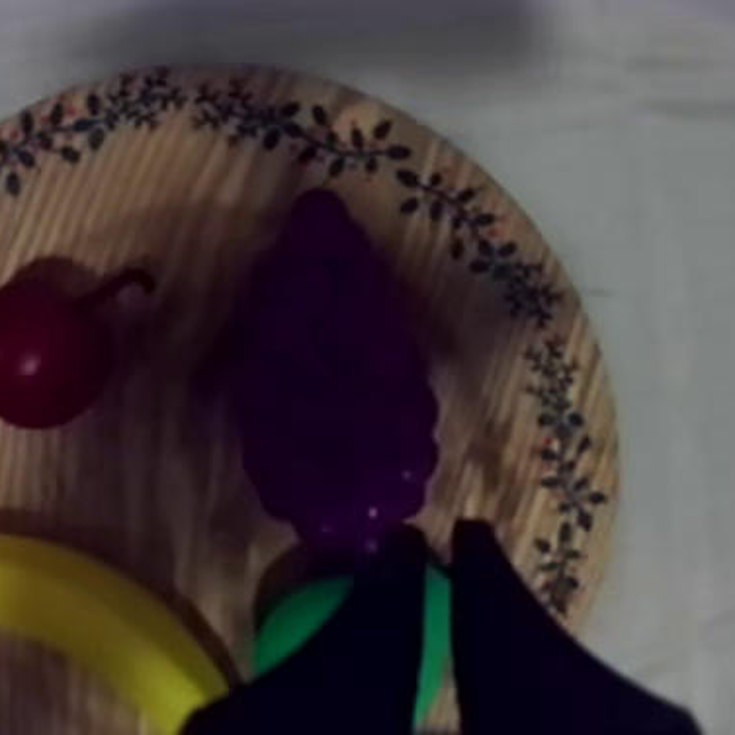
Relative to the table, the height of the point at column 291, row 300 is 0.034 m.
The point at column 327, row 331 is 0.038 m above the table.
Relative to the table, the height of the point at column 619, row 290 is 0.000 m.
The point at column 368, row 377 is 0.042 m above the table.
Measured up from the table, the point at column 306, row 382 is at 0.041 m.
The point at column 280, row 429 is 0.041 m above the table.
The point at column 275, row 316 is 0.034 m above the table.
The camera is 0.261 m above the table.
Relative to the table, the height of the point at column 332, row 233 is 0.024 m.
